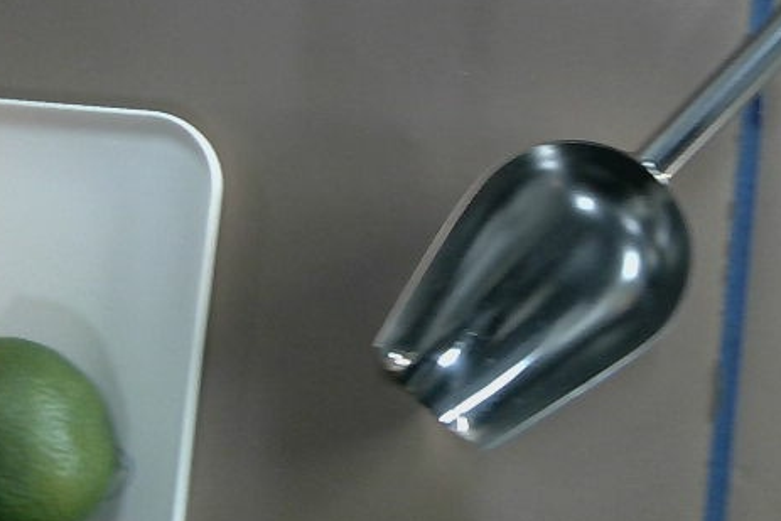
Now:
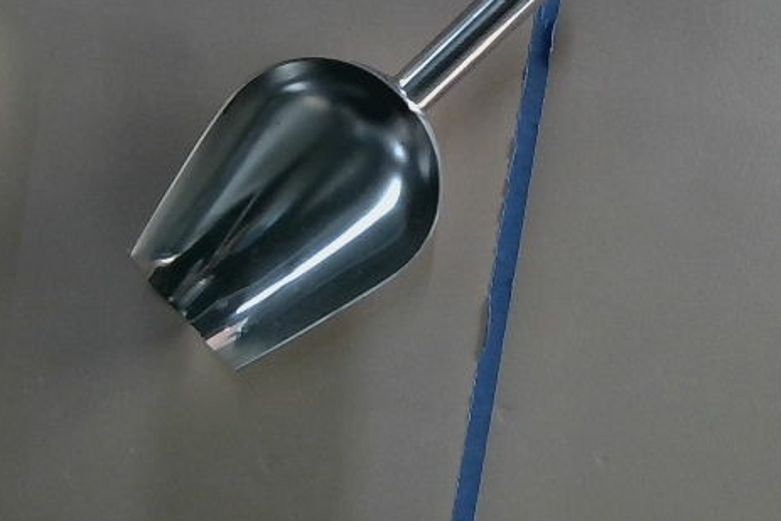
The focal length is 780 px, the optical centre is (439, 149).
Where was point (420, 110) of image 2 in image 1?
[669, 184]
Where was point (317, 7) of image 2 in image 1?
[529, 91]
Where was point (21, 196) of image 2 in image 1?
[257, 291]
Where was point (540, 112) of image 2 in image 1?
[756, 175]
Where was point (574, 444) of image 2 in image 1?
out of view
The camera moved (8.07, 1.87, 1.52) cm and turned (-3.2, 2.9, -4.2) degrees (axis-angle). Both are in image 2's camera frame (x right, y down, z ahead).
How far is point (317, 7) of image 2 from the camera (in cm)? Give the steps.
Same point in image 1: (529, 91)
Lens distortion: small
Corrected for the turn = (529, 91) rotated by (3.2, -2.9, 4.2) degrees = (495, 53)
Parallax in x = 495 − 317 = 178 px
Pixels from centre = 495 − 439 = 56 px
Depth = (focal length × move right − pixels from centre × move ahead) / parallax = (780 × 8.07 − 56 × 1.52) / 178 = (6294.6 − 85.12) / 178 = 6209.48 / 178 = 34.9 cm
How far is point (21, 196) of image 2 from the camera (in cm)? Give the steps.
Same point in image 1: (257, 291)
Lens distortion: small
Corrected for the turn = (257, 291) rotated by (3.2, -2.9, 4.2) degrees = (208, 233)
Parallax in x = 208 − 21 = 187 px
Pixels from centre = 208 − 439 = -231 px
Depth = (focal length × move right − pixels from centre × move ahead) / parallax = (780 × 8.07 − (-231) × 1.52) / 187 = (6294.6 − (-351.12)) / 187 = 6645.72 / 187 = 35.5 cm
